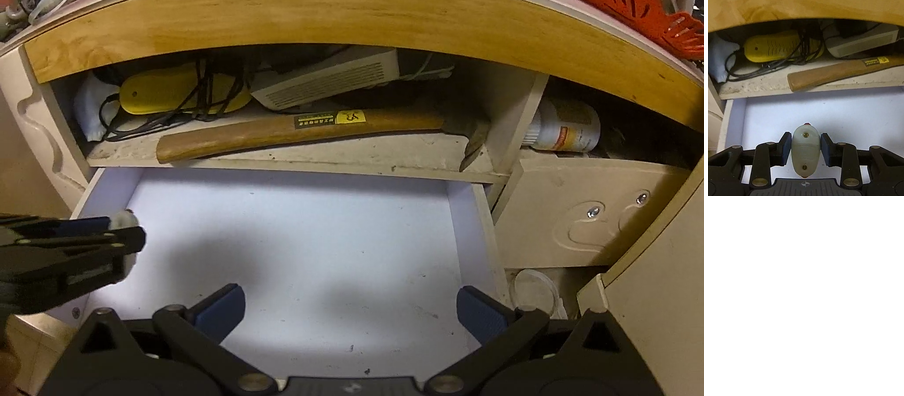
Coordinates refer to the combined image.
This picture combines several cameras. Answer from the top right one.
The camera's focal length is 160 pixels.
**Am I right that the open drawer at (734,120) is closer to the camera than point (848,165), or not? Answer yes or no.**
No

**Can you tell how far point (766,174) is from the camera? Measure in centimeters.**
About 6.6 centimeters

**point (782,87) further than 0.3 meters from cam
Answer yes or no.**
No

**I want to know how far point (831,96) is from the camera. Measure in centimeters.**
About 34.1 centimeters

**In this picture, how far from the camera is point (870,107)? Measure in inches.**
About 12.7 inches

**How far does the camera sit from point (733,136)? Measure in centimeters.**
About 22.6 centimeters

